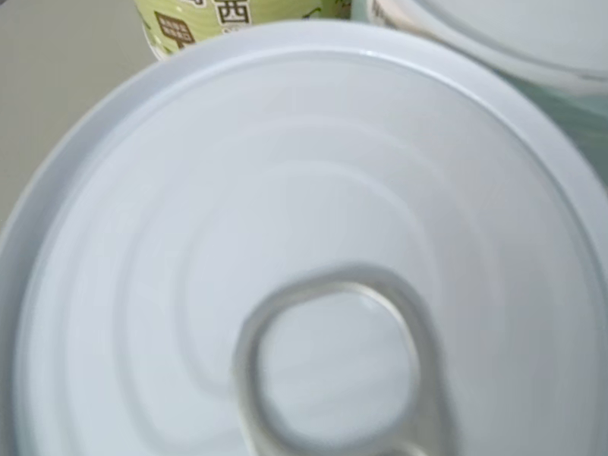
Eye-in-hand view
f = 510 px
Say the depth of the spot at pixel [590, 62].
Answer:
Approximately 7.4 centimeters.
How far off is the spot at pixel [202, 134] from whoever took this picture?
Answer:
Approximately 7.2 centimeters.
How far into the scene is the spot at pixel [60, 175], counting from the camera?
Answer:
Approximately 7.0 centimeters.
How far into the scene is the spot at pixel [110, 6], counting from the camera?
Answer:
Approximately 16.0 centimeters.
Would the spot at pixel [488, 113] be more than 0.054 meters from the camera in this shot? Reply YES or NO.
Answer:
YES.
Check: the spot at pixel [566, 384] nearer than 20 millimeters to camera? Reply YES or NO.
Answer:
NO.
